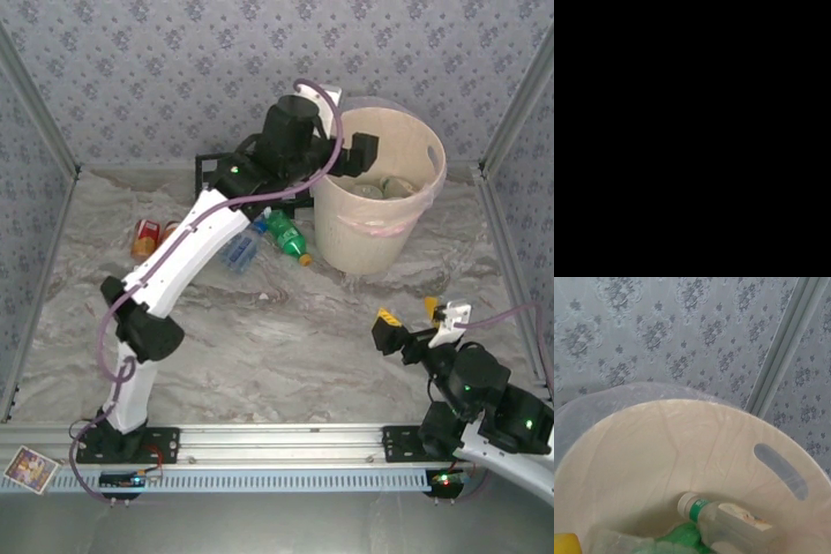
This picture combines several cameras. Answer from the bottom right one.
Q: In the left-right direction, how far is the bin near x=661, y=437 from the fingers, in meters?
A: left: 0.067m
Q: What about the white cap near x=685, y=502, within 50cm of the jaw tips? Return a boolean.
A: true
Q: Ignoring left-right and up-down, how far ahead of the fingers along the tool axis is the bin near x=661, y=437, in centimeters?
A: 23.7cm
